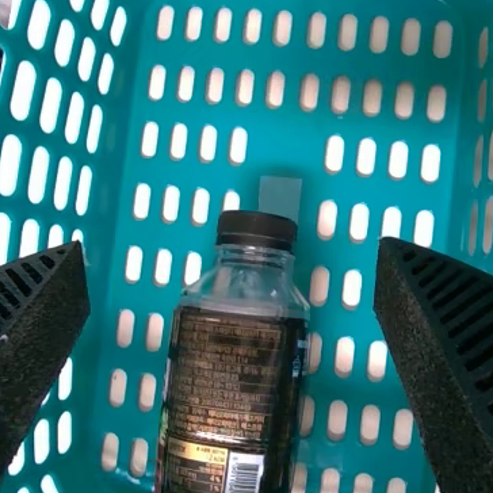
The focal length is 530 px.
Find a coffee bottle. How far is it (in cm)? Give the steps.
Pixel: (230, 440)
Endpoints: (164, 386), (297, 403)
Apparent size = sqrt((297 - 164)^2 + (403 - 386)^2) = 134 px
Actual size: about 6.1 cm
Depth = focal length * actual size / apparent size = 530 * 6.1 / 134 = 24.1 cm
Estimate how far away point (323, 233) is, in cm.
30.0
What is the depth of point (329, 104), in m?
0.304
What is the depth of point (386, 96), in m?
0.300
